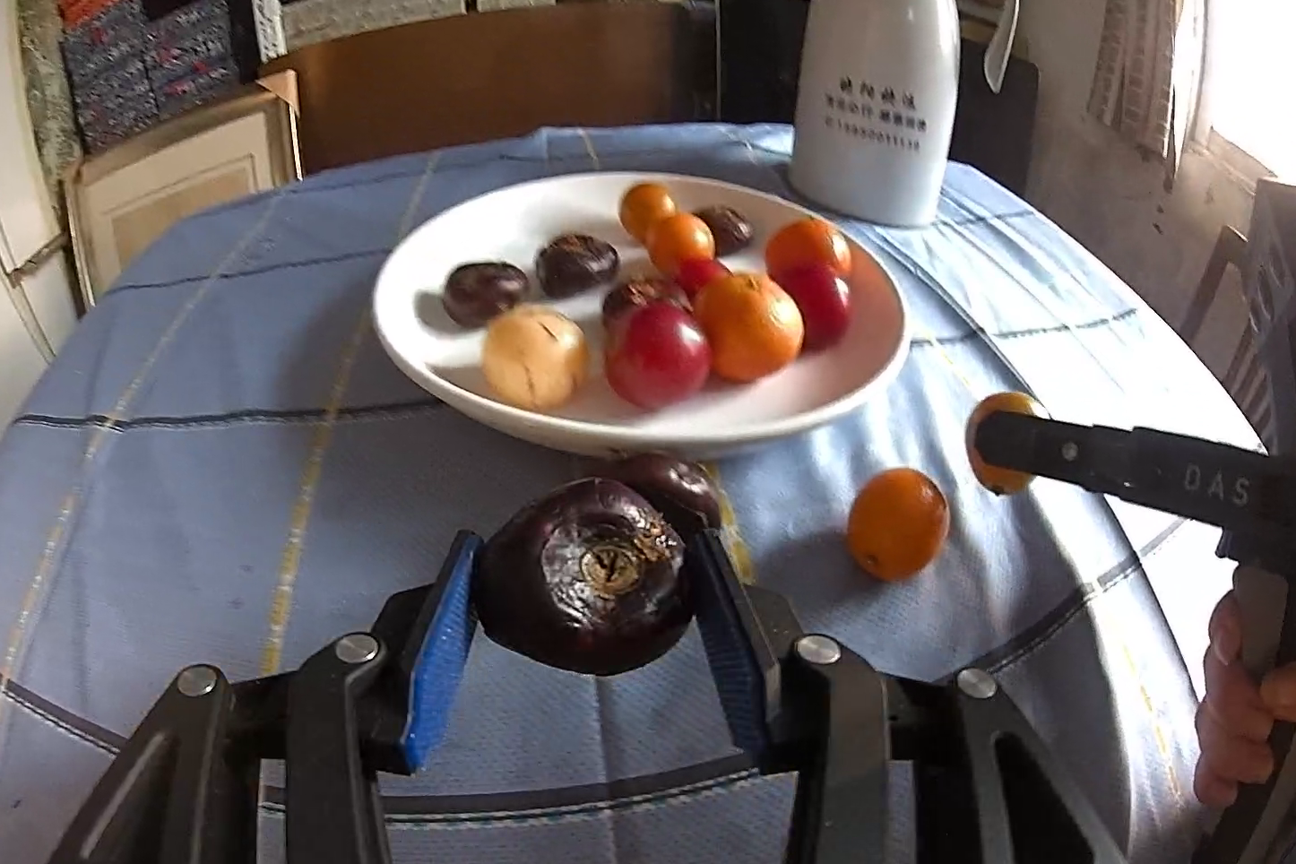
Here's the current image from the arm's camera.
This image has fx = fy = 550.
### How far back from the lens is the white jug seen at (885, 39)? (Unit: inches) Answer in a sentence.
The distance from the camera to the white jug seen at (885, 39) is 11.6 inches.

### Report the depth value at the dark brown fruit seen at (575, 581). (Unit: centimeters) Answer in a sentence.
The range from the camera to the dark brown fruit seen at (575, 581) is 10.2 centimeters.

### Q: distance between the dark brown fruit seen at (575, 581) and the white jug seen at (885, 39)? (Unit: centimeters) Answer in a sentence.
A straight line from the dark brown fruit seen at (575, 581) to the white jug seen at (885, 39) would be 42.5 centimeters long.

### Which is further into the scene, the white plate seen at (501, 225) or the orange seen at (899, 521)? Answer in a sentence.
Checking the white plate seen at (501, 225) against the orange seen at (899, 521), the farther from the camera turns out to be the white plate.

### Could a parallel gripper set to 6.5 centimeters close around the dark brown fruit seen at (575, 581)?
Yes.

